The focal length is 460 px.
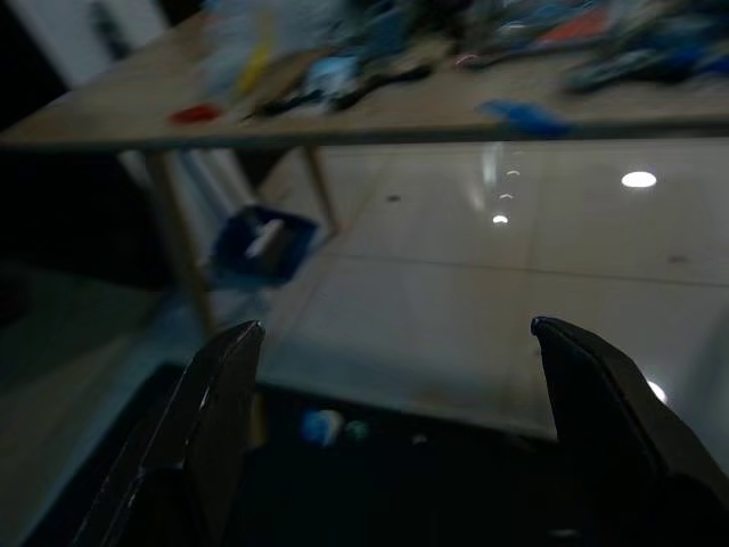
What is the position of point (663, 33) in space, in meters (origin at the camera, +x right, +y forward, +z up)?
(0.222, 0.349, 0.172)

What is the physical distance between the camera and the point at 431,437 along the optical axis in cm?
85.0

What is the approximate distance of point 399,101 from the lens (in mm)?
416

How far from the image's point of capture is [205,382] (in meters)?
0.081

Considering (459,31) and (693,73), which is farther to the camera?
(459,31)

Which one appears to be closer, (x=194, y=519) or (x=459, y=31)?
(x=194, y=519)

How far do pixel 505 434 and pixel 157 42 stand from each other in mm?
927

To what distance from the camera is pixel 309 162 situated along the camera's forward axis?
3.813ft

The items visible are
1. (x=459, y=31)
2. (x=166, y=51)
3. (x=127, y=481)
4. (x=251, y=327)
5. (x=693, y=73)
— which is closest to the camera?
(x=127, y=481)

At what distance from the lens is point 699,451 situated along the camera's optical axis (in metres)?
0.071

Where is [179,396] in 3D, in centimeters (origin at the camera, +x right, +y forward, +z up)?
(-3.2, 8.0, -2.2)

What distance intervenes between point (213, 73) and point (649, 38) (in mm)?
428

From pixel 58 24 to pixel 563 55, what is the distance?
3.198 feet

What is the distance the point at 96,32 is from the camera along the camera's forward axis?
3.219 ft

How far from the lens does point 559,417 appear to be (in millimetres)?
98

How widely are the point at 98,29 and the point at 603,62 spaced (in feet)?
3.370

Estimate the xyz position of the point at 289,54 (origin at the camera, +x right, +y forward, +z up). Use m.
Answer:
(-0.084, 0.527, 0.239)

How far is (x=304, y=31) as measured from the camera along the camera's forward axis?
1.695 feet

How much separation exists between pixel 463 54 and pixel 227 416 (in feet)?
1.434

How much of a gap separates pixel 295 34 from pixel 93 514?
0.540 metres

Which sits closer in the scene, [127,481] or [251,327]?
[127,481]

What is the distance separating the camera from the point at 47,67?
92.6 centimetres

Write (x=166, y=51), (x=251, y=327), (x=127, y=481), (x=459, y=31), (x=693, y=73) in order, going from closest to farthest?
(x=127, y=481) < (x=251, y=327) < (x=693, y=73) < (x=459, y=31) < (x=166, y=51)
